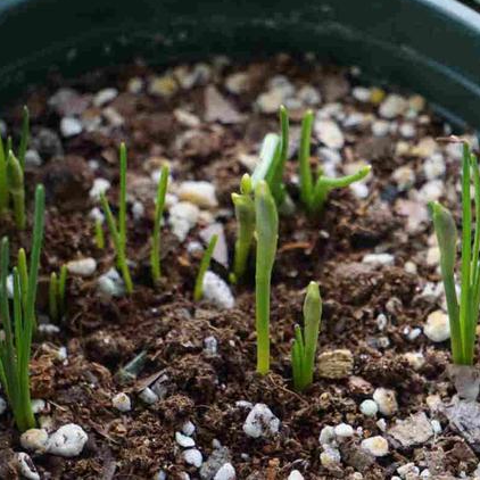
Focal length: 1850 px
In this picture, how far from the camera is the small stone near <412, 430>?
about 44.8 cm
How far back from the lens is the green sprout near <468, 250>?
about 43.2 cm
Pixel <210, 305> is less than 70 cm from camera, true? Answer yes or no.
yes
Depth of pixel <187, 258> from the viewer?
about 48.5 cm
